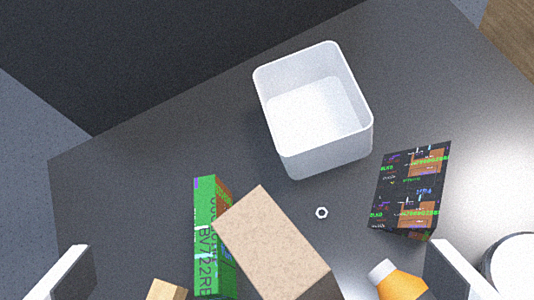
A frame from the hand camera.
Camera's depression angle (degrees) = 60
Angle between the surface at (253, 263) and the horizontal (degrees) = 0
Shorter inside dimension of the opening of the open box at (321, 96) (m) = 0.109
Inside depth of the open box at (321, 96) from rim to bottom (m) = 0.069
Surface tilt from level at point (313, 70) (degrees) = 90
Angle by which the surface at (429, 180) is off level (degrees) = 43
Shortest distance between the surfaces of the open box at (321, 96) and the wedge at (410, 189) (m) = 0.016
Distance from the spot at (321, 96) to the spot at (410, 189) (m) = 0.184
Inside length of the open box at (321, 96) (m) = 0.133
